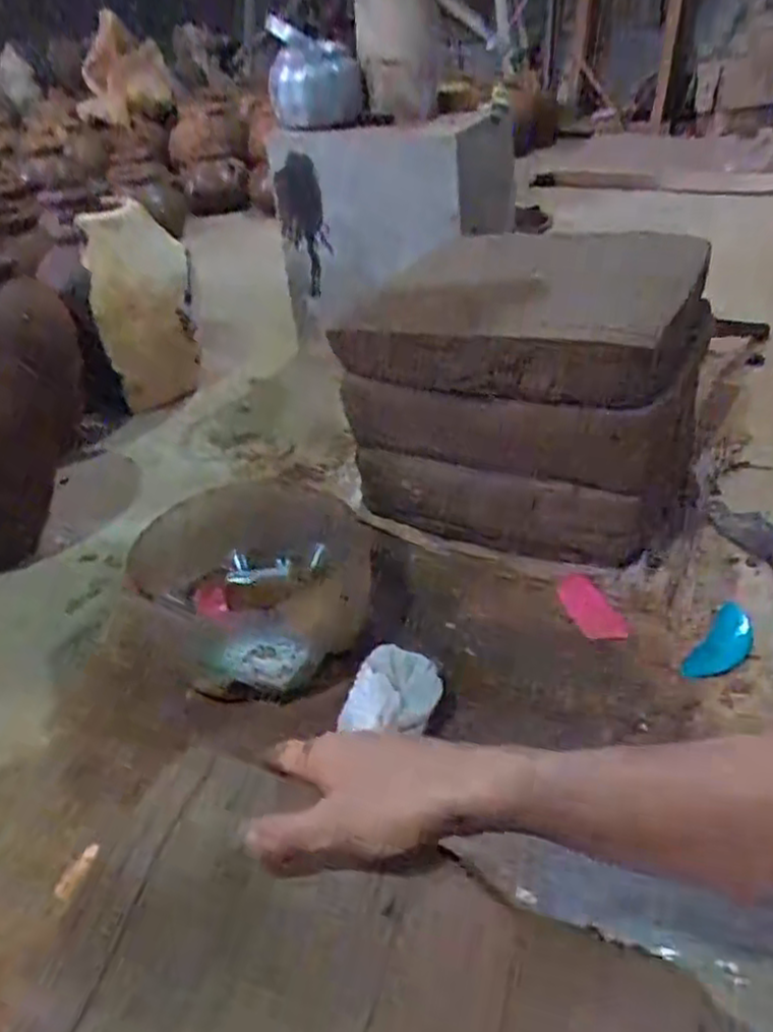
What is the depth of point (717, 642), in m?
0.750
